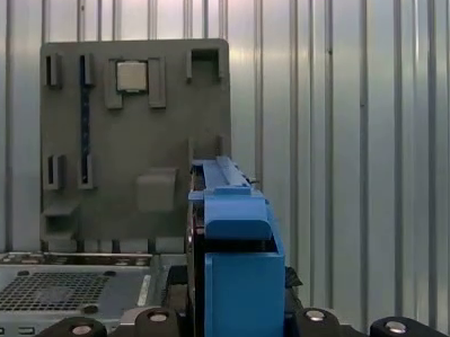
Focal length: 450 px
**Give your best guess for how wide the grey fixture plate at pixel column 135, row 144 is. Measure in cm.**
20.6 centimeters

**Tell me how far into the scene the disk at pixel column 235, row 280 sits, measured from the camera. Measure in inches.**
4.5 inches

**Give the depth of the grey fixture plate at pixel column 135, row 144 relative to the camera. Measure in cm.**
49.2 centimeters

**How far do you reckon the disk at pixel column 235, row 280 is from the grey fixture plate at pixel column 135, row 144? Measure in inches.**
15.2 inches

